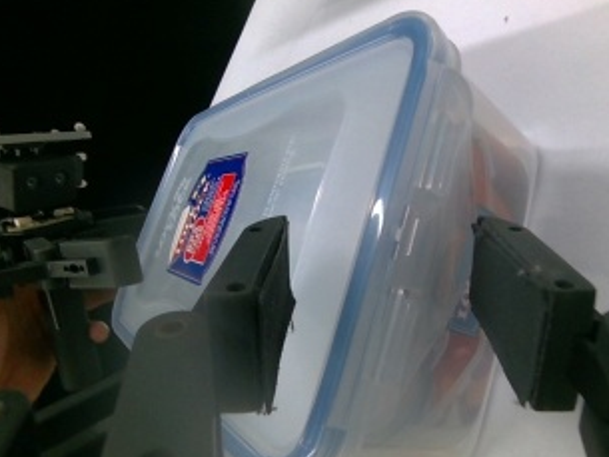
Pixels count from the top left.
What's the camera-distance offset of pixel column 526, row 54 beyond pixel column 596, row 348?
97 mm

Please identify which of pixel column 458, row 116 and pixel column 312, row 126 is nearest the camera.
Pixel column 458, row 116

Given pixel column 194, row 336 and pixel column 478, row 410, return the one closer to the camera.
Pixel column 194, row 336

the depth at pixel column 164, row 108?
1185 mm

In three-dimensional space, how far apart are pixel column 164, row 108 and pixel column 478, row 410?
1198 mm

